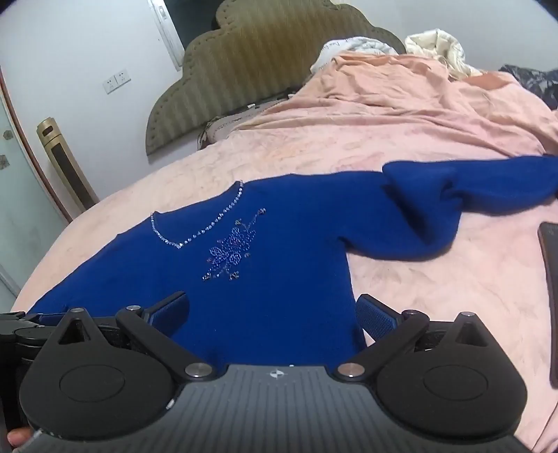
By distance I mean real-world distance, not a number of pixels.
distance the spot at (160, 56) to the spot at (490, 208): 1.71 m.
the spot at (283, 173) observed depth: 0.41 m.
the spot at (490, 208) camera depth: 0.20 m.
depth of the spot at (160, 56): 1.18 m.
